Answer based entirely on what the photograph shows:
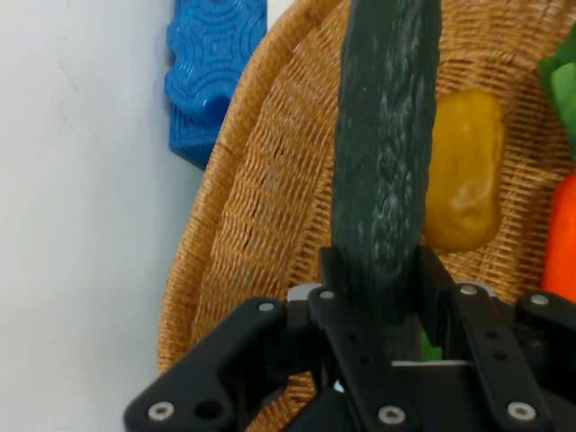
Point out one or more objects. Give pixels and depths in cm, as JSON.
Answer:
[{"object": "cucumber", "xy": [387, 162], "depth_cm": 17.1}, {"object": "carrot", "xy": [562, 238], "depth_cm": 29.4}, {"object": "basket", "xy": [262, 226], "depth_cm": 37.0}, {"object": "potato", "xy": [463, 172], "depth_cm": 30.5}]

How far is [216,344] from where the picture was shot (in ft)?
0.42

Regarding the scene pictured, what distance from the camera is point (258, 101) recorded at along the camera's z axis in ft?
1.12

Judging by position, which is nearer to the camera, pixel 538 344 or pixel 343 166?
pixel 538 344

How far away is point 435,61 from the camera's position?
0.17 meters

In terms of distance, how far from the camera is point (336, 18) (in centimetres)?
33.7

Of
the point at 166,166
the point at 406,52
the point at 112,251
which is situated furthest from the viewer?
the point at 166,166

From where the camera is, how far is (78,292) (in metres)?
0.46

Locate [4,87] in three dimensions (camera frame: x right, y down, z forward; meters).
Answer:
(-0.213, -0.096, 0.411)

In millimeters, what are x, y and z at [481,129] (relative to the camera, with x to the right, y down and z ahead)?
(107, -48, 305)

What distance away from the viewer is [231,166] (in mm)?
342

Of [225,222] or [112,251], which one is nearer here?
[225,222]

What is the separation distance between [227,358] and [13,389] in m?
0.35

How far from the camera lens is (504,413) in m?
0.09

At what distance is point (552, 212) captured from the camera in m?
0.30

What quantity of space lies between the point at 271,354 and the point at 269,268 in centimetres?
23.4

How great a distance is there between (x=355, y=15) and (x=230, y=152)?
0.570 ft

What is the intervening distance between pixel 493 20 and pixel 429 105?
8.45 inches
